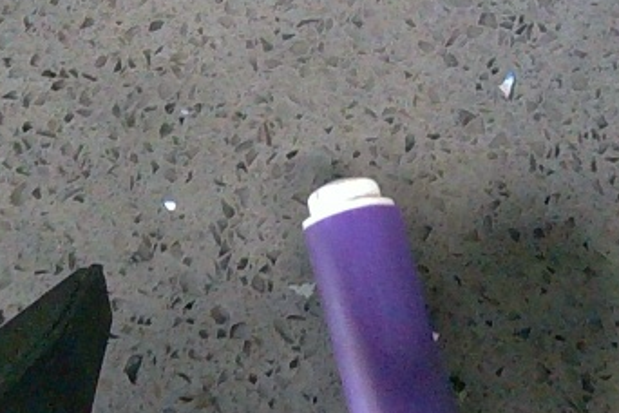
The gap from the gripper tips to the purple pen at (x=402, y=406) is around 1.7 centimeters.
